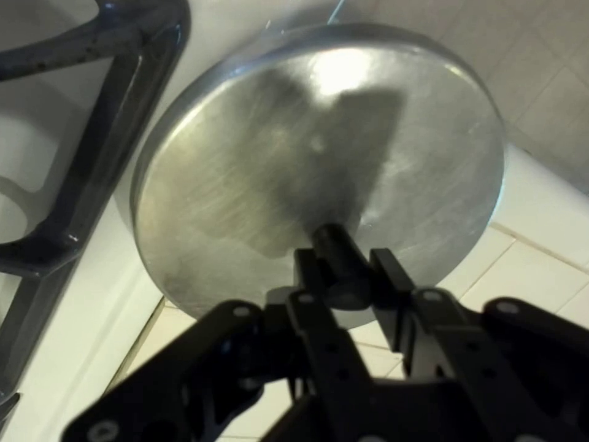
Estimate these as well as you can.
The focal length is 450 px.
(1) closer one? pixel [183, 417] / pixel [96, 66]
Solution: Pixel [183, 417].
(2) How far does the camera sit from pixel [209, 110] (millimetres)?
Solution: 148 millimeters.
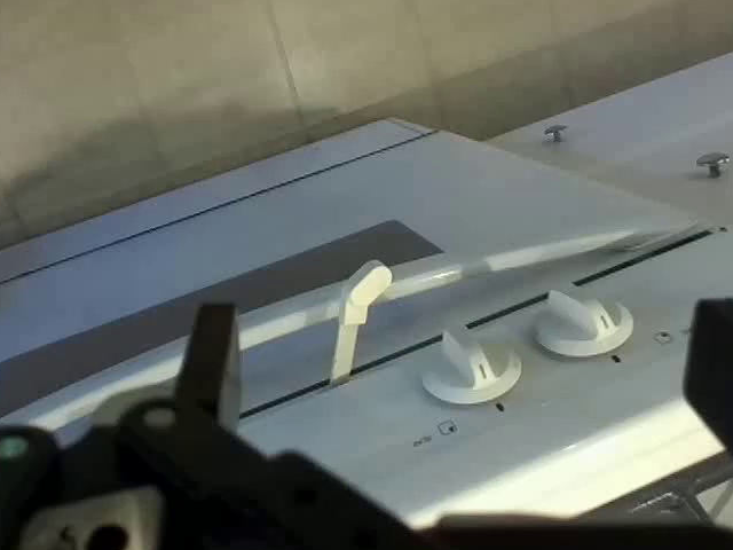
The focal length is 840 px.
(3) closer one? pixel [674, 21] / pixel [189, 226]
Solution: Pixel [189, 226].
(4) How far does the camera sit from pixel [604, 466] (millimetres)?
Solution: 467 millimeters.
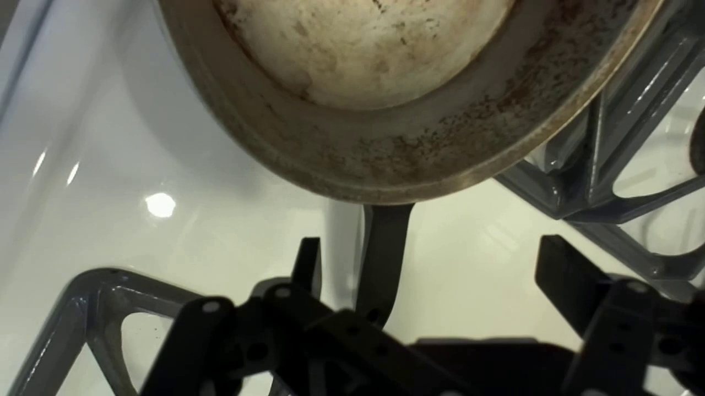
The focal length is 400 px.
(5) closer one? pixel [393, 106] / pixel [482, 247]
Solution: Pixel [393, 106].
(6) How far does the camera sit from pixel [117, 333] (millimetres)?
Solution: 197 millimeters.
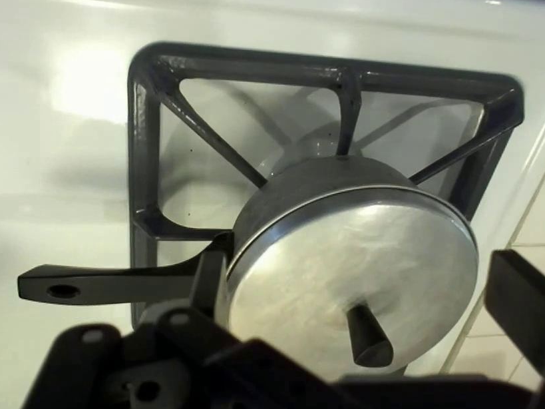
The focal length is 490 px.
(7) closer one? pixel [404, 259] / pixel [29, 260]
Solution: Pixel [404, 259].
(8) How far does the camera sit from pixel [37, 95] (millimetres)?
Solution: 284 millimeters.
